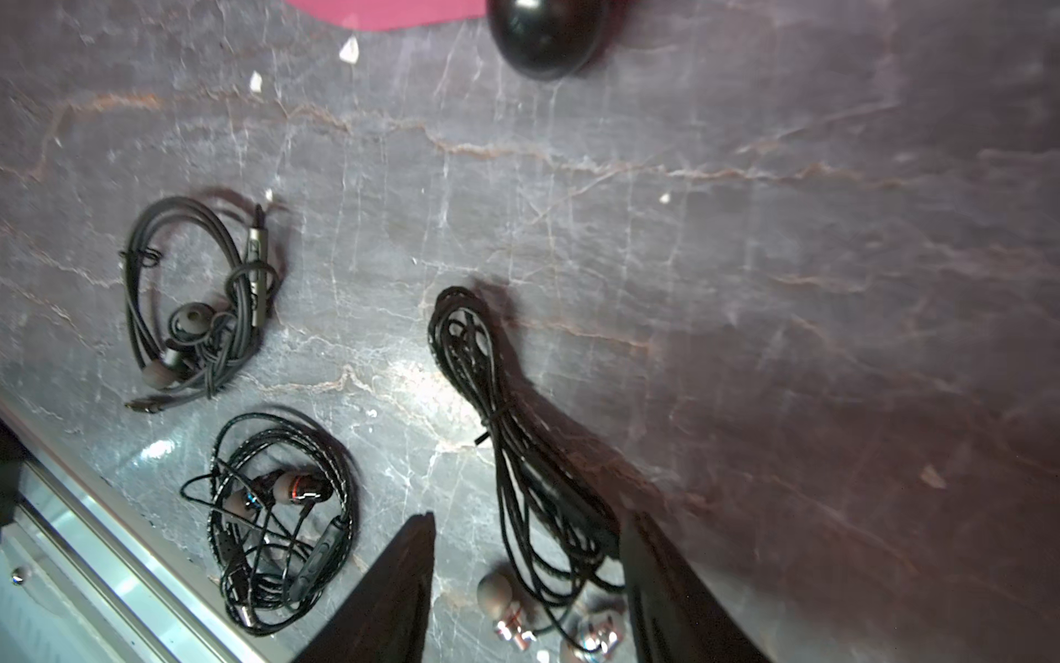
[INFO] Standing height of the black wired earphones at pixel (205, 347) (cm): 1.6
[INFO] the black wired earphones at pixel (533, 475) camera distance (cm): 11.0
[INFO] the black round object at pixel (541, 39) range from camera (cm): 8.9
